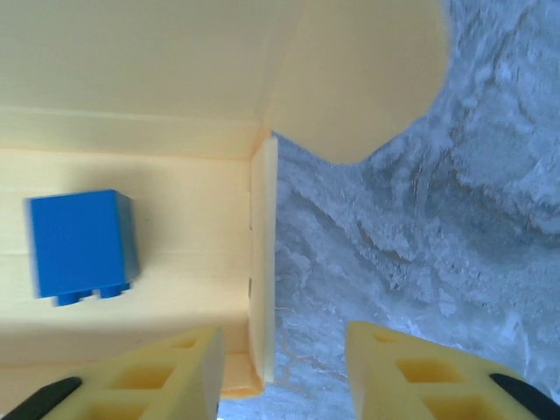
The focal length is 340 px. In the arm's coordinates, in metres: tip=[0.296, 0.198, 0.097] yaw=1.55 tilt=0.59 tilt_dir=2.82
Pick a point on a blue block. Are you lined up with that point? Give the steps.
Blue block: pixel (80, 246)
Spot straight below the gripper: (260, 308)
Error right in the picture ≈ -0.071 m
Error up in the picture ≈ 0.028 m
Picture right, in the arm's axes = (cos(yaw), sin(yaw)) = (cos(1.55), sin(1.55)) = (0.021, 1.000)
Picture up, in the arm's axes = (-sin(yaw), cos(yaw)) = (-1.000, 0.021)
Move = error right × picture right + error up × picture up = -0.071 × (0.021, 1.000) + 0.028 × (-1.000, 0.021) = (-0.029, -0.070) m
Goal = tip + move = (0.296, 0.198) + (-0.029, -0.070) = (0.267, 0.128) m
Distance to move = √((-0.029)² + (-0.070)²) = 0.076 m
Lined up (within 0.02 m)? 0.076 ≥ 0.02, so no
